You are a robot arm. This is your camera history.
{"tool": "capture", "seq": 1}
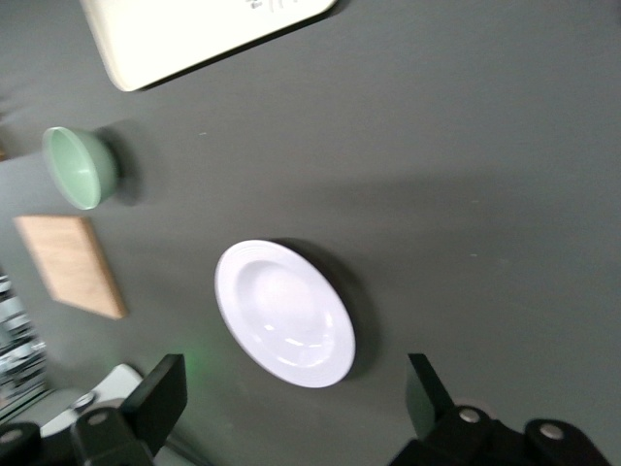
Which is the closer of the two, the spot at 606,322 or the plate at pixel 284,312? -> spot at 606,322
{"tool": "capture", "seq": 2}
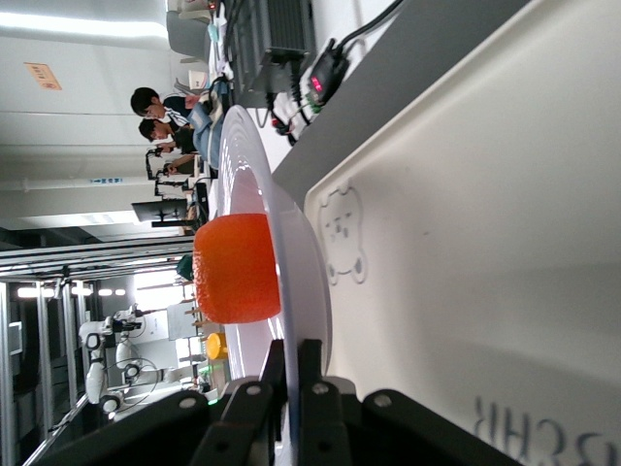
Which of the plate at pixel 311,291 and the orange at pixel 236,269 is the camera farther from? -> orange
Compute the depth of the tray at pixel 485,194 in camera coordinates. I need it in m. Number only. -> 0.201
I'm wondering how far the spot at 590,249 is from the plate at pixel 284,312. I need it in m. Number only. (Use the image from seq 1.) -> 0.355
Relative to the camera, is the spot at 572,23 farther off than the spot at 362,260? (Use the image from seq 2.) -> nope
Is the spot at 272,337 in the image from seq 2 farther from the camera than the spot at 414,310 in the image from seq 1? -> nope
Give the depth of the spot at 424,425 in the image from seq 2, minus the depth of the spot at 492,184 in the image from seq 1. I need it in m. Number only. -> -0.218
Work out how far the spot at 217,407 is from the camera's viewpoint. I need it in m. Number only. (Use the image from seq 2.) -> 0.118
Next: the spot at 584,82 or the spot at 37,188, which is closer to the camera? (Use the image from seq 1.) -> spot at 584,82
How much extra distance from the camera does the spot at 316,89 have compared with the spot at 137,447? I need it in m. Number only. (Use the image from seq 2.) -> 0.318
